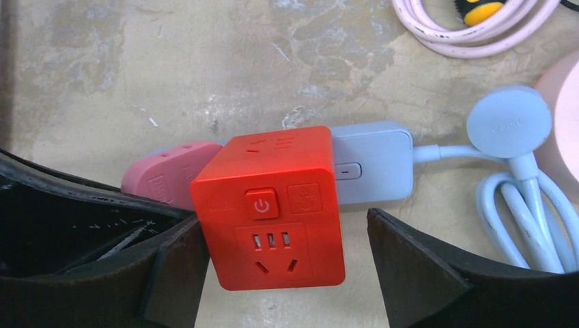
Which of the pink adapter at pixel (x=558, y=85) or the red cube socket would a right-to-left scan of the image pass over first? -> the pink adapter
Which way in the image should the pink adapter be dragged so it ends up nearer the red cube socket, left or right? -> left
